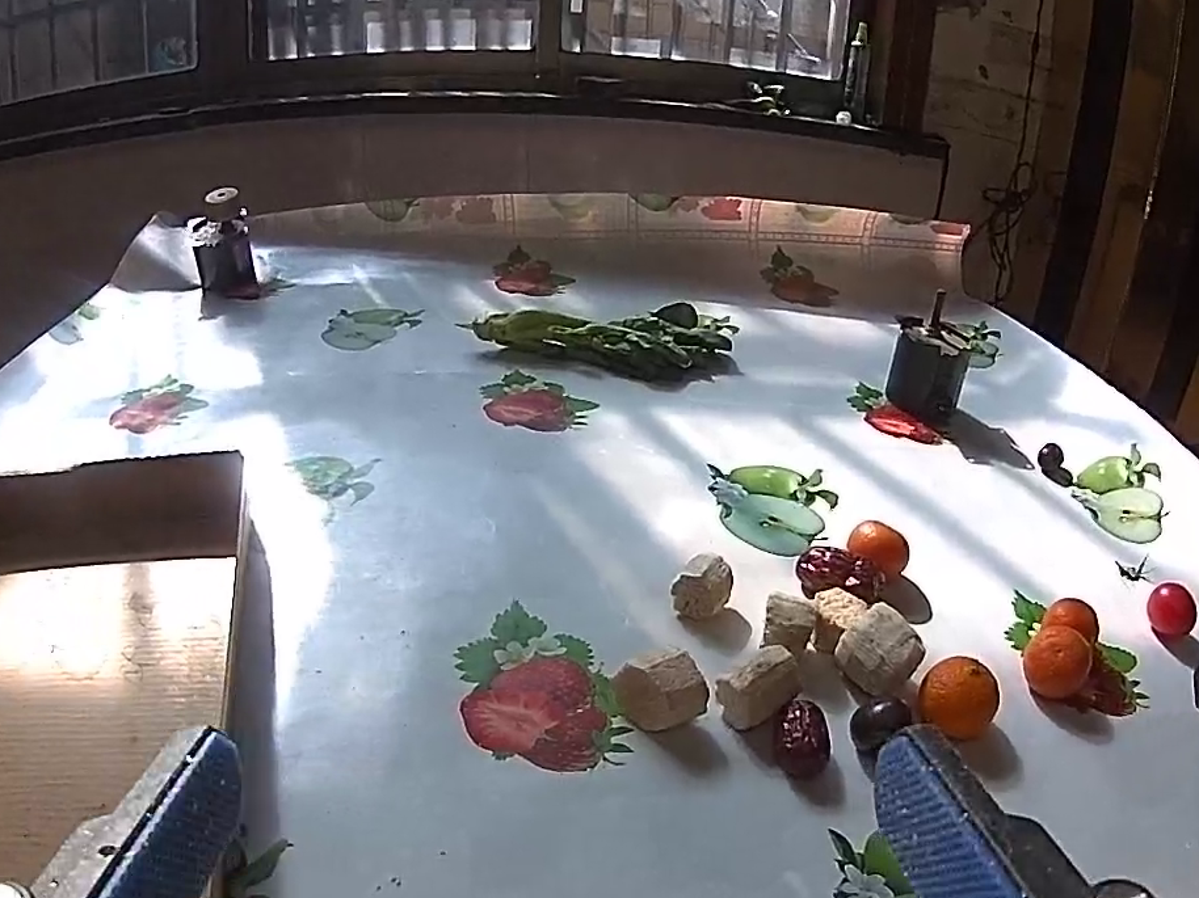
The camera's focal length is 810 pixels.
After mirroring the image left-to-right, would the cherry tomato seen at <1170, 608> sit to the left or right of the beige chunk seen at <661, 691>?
left
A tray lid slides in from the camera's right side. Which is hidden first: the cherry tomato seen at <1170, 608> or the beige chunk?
the cherry tomato
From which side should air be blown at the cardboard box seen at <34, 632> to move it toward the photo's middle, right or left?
left
